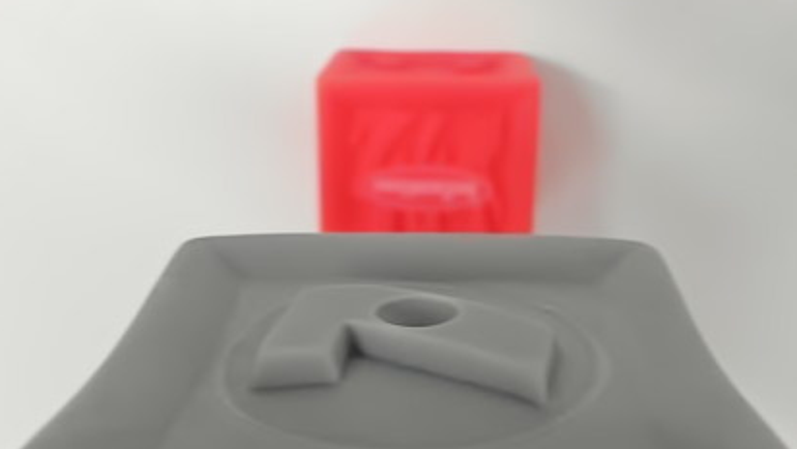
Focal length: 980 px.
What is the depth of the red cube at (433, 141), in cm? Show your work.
Real size ≈ 5.3 cm
Edge pixels: (322, 141), (536, 141)
Size in the image = 536 - 322 = 214 px
Depth = focal length * real size / size in the image = 980 * 5.3 / 214 = 24.3 cm
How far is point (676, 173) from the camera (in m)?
0.294
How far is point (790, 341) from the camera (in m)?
0.308
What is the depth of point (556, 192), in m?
0.296
